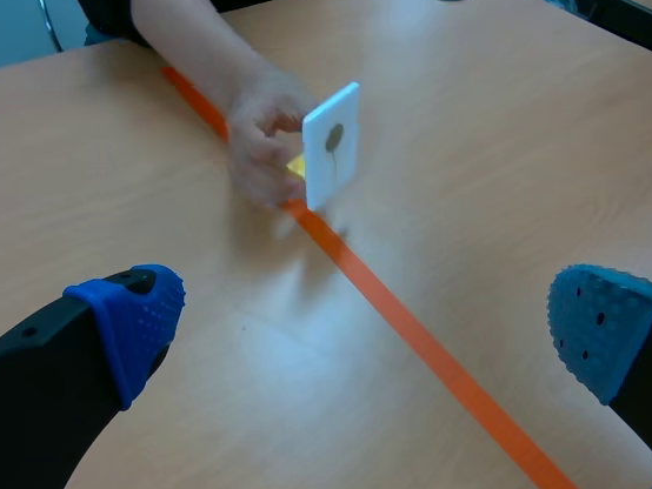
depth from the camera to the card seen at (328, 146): 338 millimetres
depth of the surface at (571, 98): 541 millimetres
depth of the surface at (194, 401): 296 millimetres
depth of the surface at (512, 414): 302 millimetres
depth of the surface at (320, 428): 290 millimetres
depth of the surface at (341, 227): 396 millimetres
